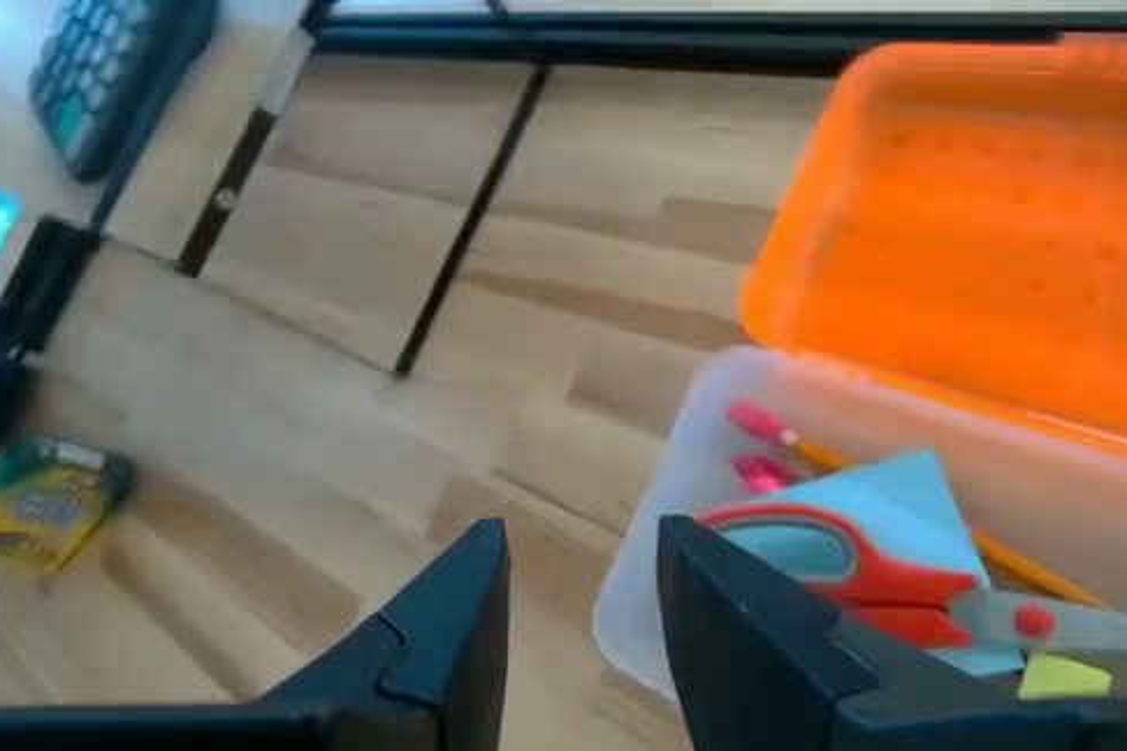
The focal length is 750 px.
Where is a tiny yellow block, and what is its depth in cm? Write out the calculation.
Location: (1065, 675)
Edge pixels: (1023, 675), (1111, 675)
Apparent size = 1111 - 1023 = 88 px
True size ~ 2.6 cm
Distance = focal length * true size / apparent size = 750 * 2.6 / 88 = 22.2 cm
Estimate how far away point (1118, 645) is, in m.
0.24
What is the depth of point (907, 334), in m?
0.30
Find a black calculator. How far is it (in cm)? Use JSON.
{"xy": [114, 56], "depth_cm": 34.1}
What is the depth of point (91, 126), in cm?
34.5
